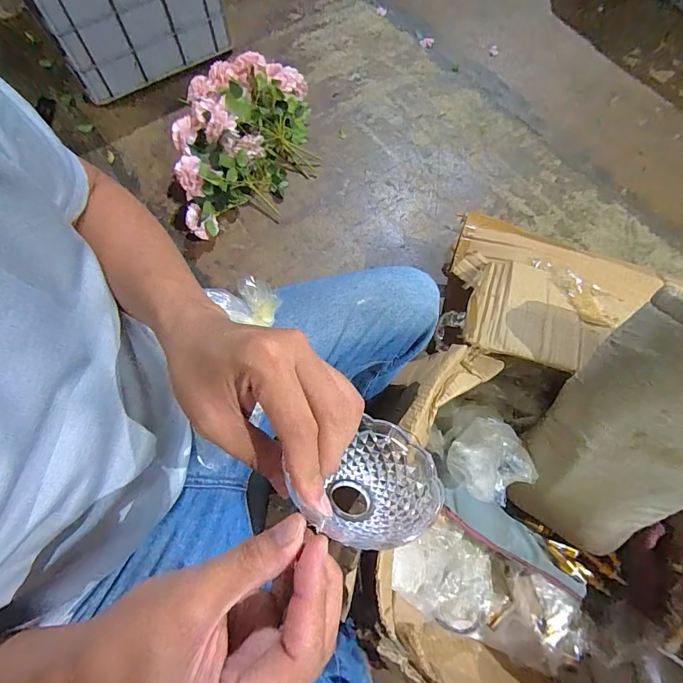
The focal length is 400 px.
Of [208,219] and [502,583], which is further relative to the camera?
[208,219]

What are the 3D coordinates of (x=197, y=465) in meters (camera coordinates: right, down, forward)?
(-0.161, 0.140, 0.450)

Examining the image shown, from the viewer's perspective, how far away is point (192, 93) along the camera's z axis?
3.751 ft

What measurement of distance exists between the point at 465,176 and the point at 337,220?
17.69 inches

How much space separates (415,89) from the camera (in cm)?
140.1

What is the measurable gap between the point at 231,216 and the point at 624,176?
132.0 cm

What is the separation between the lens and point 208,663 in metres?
0.173

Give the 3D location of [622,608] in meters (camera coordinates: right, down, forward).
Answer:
(0.543, 0.518, 0.777)

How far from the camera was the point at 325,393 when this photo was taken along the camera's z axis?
0.219m

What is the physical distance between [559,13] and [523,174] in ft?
3.324

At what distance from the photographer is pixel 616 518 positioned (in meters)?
0.668

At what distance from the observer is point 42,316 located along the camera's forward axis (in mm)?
268

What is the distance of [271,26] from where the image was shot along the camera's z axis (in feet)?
4.872

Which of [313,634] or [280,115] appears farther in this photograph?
[280,115]

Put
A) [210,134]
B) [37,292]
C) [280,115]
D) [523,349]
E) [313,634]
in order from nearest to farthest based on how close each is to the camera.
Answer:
[313,634] < [37,292] < [523,349] < [210,134] < [280,115]

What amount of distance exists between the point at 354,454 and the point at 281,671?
0.435 ft

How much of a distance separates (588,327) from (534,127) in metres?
1.028

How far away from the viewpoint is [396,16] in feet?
5.223

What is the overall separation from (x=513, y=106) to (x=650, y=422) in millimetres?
1275

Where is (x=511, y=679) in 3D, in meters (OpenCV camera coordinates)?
(0.309, 0.614, 0.728)

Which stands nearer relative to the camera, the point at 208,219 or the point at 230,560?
the point at 230,560

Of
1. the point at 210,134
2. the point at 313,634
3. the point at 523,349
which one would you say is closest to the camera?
the point at 313,634

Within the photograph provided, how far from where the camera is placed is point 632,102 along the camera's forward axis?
1399 millimetres
